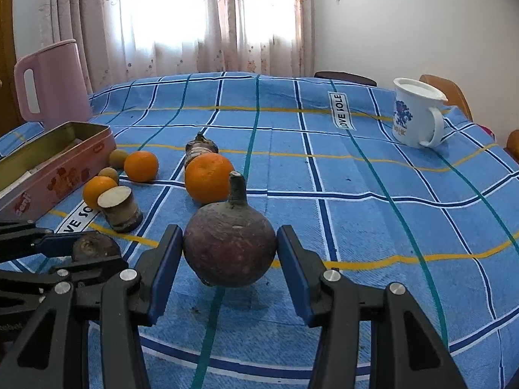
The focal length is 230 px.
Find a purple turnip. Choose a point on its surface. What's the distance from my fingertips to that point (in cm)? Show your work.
Where the fingertips would meet: pixel (229, 233), depth: about 12.9 cm
Purple turnip: pixel (229, 250), depth: about 10.1 cm
Ahead = object depth - fingertip depth = 10.1 - 12.9 = -2.8 cm
Right of the fingertips: about 0.0 cm
Down from the fingertips: about 0.0 cm
Total distance = sqrt(ahead^2 + right^2 + down^2) = sqrt((-2.8)^2 + 0.0^2 + 0.0^2) = 2.8 cm
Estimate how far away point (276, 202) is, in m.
0.21
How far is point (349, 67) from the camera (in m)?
2.04
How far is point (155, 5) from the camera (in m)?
1.01
